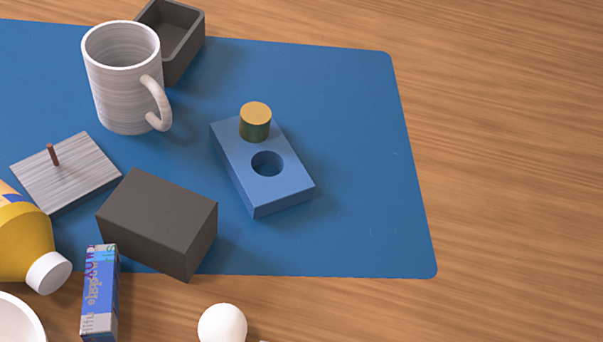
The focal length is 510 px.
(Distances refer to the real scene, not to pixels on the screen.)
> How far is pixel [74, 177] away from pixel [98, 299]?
about 5.3 inches
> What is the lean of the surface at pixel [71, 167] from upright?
about 90 degrees
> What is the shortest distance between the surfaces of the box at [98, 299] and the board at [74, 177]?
about 2.2 inches
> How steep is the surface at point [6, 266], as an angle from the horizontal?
about 61 degrees
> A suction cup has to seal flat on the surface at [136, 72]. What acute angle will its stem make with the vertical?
about 90 degrees
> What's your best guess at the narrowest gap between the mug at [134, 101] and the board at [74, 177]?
about 0.8 inches
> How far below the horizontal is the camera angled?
about 52 degrees
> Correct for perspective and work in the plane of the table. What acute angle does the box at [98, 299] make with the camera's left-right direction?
about 81 degrees
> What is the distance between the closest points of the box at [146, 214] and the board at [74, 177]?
about 1.1 inches
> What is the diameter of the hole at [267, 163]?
about 1.3 inches
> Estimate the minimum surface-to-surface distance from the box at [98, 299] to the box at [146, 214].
about 0.2 inches
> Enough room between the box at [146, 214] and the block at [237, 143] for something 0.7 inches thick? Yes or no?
yes
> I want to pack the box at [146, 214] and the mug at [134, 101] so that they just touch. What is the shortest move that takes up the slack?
about 2.4 inches
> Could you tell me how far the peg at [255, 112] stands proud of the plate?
about 1.1 inches
